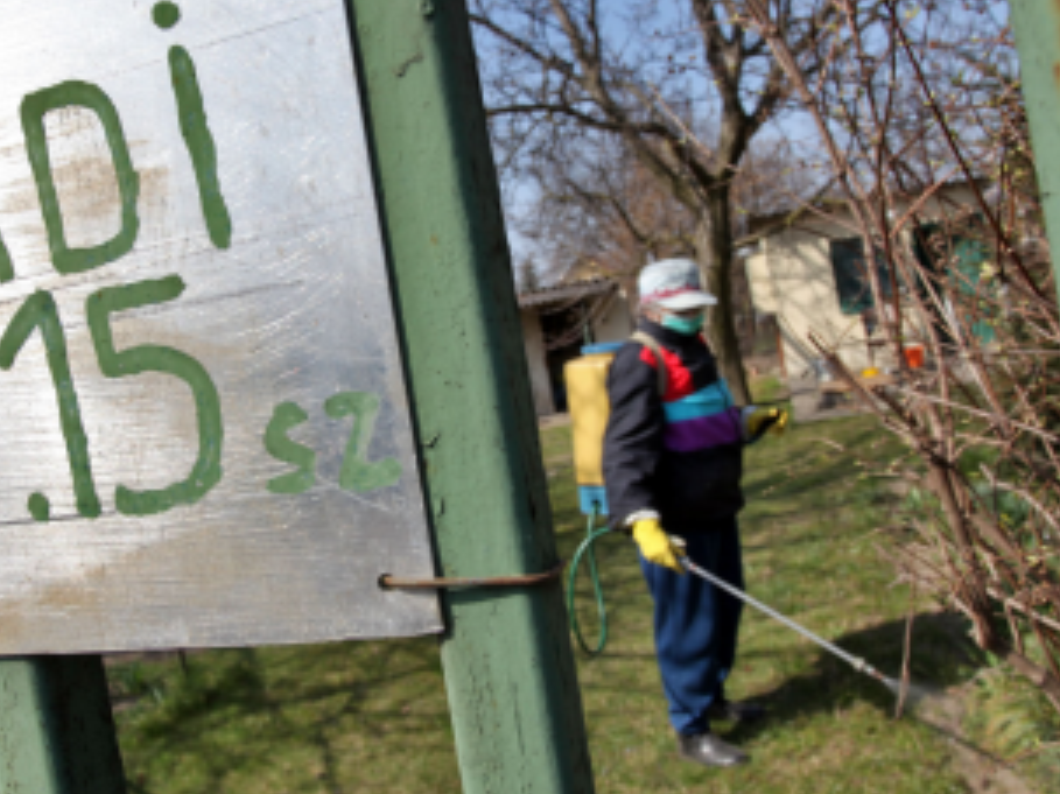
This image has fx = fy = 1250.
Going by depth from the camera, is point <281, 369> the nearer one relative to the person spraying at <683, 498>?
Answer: Yes.
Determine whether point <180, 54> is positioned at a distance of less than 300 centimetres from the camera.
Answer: Yes.
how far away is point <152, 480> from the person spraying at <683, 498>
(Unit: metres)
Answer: About 2.836 metres.
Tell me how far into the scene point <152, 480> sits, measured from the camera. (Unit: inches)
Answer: About 68.0 inches.
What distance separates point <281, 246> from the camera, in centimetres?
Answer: About 165.8 centimetres.
